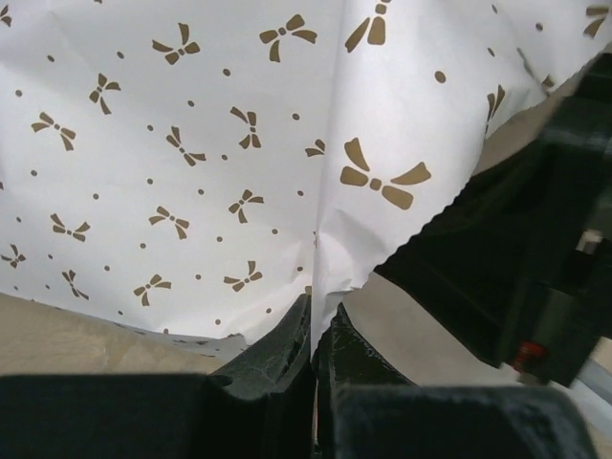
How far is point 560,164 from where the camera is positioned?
9.7 cm

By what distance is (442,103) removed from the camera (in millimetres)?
105

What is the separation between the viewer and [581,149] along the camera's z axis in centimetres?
9.2

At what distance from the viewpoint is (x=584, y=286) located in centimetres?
11.0

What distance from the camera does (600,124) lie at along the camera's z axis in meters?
0.093

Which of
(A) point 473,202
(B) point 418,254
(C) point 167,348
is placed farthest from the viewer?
(C) point 167,348

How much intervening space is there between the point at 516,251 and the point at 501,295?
22 mm

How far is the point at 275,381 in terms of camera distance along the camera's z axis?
7.3 centimetres

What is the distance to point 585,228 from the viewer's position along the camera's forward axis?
10.0cm

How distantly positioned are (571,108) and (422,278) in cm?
9.1

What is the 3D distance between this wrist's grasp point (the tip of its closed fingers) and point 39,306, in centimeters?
30.8

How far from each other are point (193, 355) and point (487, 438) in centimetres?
33.5

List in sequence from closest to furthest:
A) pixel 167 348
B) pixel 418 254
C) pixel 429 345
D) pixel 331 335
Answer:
pixel 331 335
pixel 418 254
pixel 429 345
pixel 167 348

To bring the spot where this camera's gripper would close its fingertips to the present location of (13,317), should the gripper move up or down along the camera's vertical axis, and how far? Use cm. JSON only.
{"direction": "down", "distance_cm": 4.8}

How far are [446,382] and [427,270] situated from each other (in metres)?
0.186

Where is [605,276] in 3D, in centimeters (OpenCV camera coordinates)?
(8.0, 1.3, 10.3)

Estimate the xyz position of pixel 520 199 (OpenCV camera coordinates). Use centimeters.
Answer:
(6.3, -0.9, 11.6)

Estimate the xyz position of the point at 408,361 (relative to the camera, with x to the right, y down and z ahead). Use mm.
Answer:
(80, 103, 314)

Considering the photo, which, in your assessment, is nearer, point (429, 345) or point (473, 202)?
point (473, 202)

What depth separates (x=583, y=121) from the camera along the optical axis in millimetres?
95

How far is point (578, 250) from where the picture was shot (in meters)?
0.109

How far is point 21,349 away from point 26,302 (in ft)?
0.130

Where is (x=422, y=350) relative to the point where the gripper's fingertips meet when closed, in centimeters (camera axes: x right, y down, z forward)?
(8.4, 6.9, 16.4)

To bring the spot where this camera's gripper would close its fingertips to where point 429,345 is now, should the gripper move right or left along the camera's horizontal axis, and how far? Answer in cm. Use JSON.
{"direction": "right", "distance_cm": 9.0}

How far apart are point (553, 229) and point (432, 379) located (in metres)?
0.237

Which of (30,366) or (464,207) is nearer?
(464,207)

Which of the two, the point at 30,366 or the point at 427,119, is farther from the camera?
the point at 30,366
